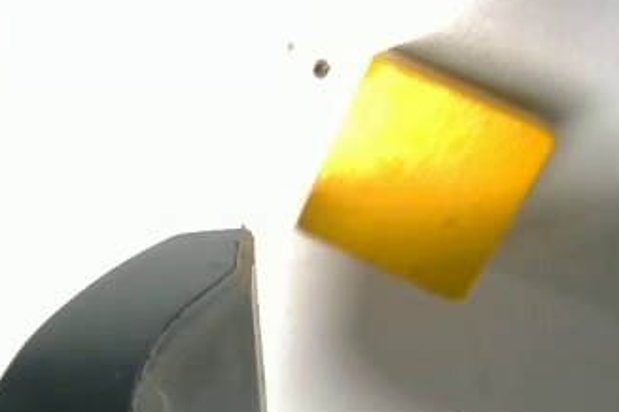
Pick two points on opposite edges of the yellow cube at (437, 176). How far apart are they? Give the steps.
Physical span ≈ 4.0 cm
Endpoints: (336, 128), (515, 213)
Apparent span = √((515 - 336)² + (213 - 128)²) = 198 px
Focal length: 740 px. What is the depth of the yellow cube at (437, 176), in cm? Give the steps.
Distance = focal length × physical span / apparent span = 740 × 4.0 / 198 = 14.9 cm
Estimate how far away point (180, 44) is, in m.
0.19
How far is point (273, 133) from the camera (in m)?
0.20
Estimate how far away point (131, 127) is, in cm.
20.5
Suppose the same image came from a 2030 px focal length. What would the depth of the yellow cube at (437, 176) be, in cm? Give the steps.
Distance = focal length × physical span / apparent span = 2030 × 4.0 / 198 = 41.0 cm
